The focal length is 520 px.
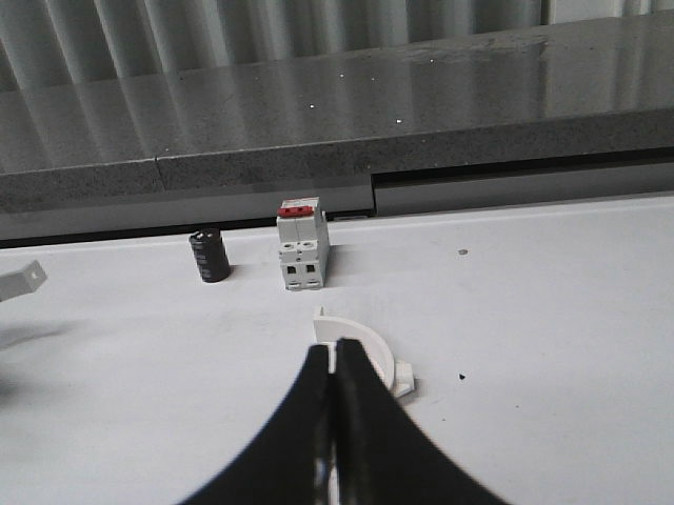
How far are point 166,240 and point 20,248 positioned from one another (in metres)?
0.191

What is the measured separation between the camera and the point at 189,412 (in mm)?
360

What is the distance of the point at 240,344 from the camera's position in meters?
0.418

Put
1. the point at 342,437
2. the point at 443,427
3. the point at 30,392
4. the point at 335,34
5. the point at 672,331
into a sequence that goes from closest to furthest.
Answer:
the point at 342,437 < the point at 443,427 < the point at 672,331 < the point at 30,392 < the point at 335,34

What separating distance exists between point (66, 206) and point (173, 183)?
153mm

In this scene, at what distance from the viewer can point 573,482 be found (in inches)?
10.88

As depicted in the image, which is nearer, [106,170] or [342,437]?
[342,437]

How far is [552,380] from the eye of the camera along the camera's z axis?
34.1 centimetres

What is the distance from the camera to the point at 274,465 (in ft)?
0.226

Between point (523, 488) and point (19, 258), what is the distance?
591 mm

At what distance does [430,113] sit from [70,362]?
0.427m

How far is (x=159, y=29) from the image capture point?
1061 millimetres

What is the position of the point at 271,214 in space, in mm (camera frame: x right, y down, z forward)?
(-72, -30, 595)

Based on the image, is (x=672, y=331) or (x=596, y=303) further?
(x=596, y=303)

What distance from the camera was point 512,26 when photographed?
1017 mm

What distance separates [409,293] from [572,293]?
0.130 m

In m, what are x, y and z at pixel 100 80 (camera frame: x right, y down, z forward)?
(-0.493, -0.339, 1.107)

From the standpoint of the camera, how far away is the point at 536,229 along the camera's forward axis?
512 mm

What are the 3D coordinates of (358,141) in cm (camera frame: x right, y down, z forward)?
(2.5, -10.0, 52.6)

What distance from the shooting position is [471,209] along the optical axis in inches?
22.48

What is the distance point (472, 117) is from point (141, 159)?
35.3 centimetres

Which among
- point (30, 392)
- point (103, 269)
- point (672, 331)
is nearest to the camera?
point (672, 331)

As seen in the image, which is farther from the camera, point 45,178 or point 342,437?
point 45,178
